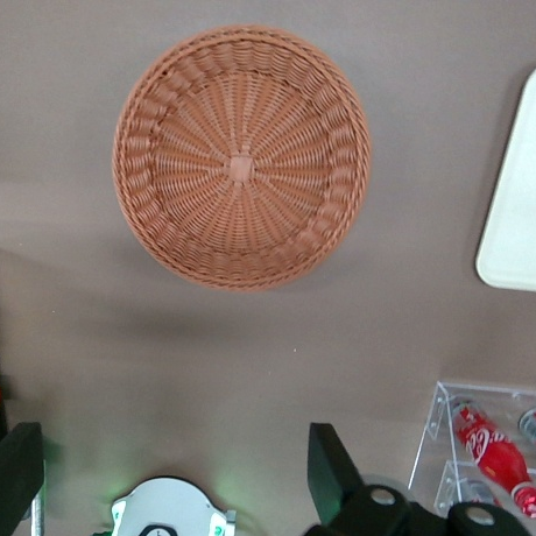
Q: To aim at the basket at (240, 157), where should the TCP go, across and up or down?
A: 4.8cm to the right; 14.1cm up
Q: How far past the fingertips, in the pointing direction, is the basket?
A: Approximately 41.4cm
